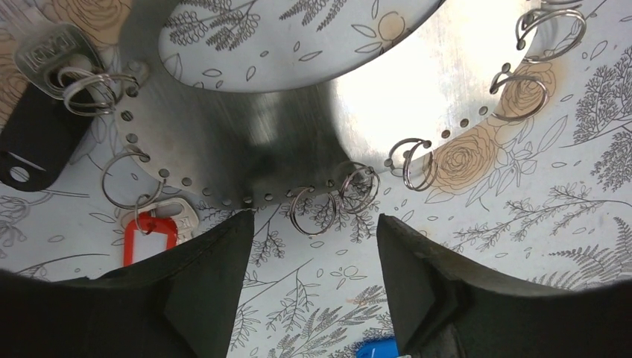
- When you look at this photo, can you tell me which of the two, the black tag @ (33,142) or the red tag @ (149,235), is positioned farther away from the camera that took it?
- The red tag is the more distant one.
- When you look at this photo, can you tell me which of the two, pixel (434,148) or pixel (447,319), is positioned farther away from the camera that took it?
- Pixel (434,148) is the more distant one.
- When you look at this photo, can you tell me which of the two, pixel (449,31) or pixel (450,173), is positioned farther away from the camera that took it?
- Pixel (450,173) is the more distant one.
